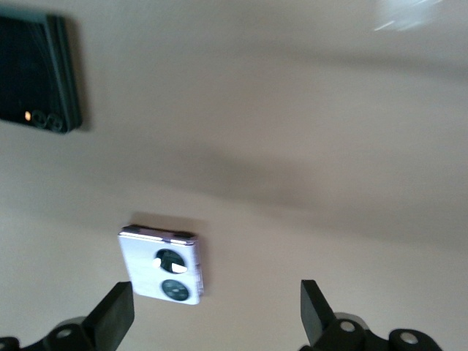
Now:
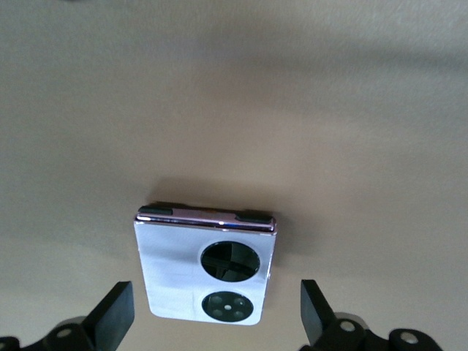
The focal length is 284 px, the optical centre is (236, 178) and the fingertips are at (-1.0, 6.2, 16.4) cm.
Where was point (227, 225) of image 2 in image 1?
[167, 240]
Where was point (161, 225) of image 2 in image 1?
[132, 239]
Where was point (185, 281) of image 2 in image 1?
[149, 271]
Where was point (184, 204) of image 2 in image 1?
[147, 226]
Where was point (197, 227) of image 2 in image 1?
[151, 241]
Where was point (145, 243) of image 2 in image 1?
[125, 248]
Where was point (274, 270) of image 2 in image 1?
[204, 266]
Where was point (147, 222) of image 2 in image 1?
[125, 236]
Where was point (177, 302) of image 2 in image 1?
[147, 285]
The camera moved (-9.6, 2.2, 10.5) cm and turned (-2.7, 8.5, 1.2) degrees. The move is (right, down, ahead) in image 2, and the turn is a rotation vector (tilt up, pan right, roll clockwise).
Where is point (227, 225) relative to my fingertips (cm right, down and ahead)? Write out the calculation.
Match in image 1: (167, 240)
Lens distortion: small
Corrected for the turn = (167, 240) rotated by (2.7, -8.5, -1.2) degrees = (123, 231)
Shift in x = 123 - 227 = -104 px
Pixels from centre = 123 - 236 = -113 px
Depth = (focal length * move right - pixels from centre * move ahead) / shift = (284 * (-9.6) - (-113) * 10.5) / (-104) = (-2726.4 - (-1186.5)) / (-104) = -1539.9 / (-104) = 14.8 cm
Right of the camera = (x - centre x) * depth / focal length = (227 - 236) * 14.8 / 284 = -0.5 cm
Down from the camera = (y - centre y) * depth / focal length = (225 - 178) * 14.8 / 284 = 2.4 cm
From the fingertips = (right, down, depth) - fingertips = (-0.5, 2.4, 14.8) - (-1.0, 6.2, 16.4) = (0.5, -3.8, -1.6) cm
Is that point where the fingertips would close? no
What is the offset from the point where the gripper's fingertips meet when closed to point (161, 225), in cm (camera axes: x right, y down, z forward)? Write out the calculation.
Match in image 1: (132, 239)
Lens distortion: small
Corrected for the turn = (132, 239) rotated by (2.7, -8.5, -1.2) degrees = (84, 232)
Shift in x = 84 - 161 = -77 px
Pixels from centre = 84 - 236 = -152 px
Depth = (focal length * move right - pixels from centre * move ahead) / shift = (284 * (-9.6) - (-152) * 10.5) / (-77) = (-2726.4 - (-1596)) / (-77) = -1130.4 / (-77) = 14.7 cm
Right of the camera = (x - centre x) * depth / focal length = (161 - 236) * 14.7 / 284 = -3.9 cm
Down from the camera = (y - centre y) * depth / focal length = (225 - 178) * 14.7 / 284 = 2.4 cm
From the fingertips = (right, down, depth) - fingertips = (-3.9, 2.4, 14.7) - (-1.0, 6.2, 16.4) = (-2.9, -3.8, -1.7) cm
Is that point where the fingertips would close? no
